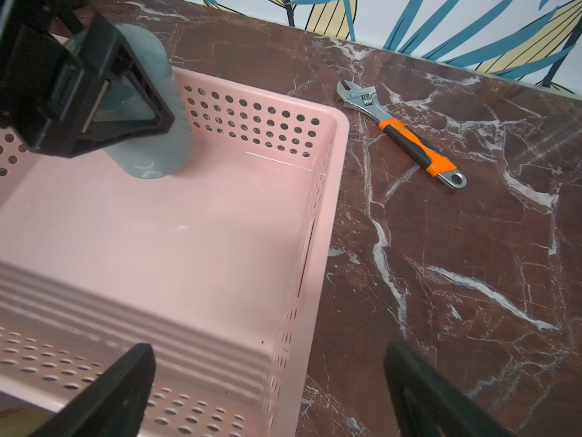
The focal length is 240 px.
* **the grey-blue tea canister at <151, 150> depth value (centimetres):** 20
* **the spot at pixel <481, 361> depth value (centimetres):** 25
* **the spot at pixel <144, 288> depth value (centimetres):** 22
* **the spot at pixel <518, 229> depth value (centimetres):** 31
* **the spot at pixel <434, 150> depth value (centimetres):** 33
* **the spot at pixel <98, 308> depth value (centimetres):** 21
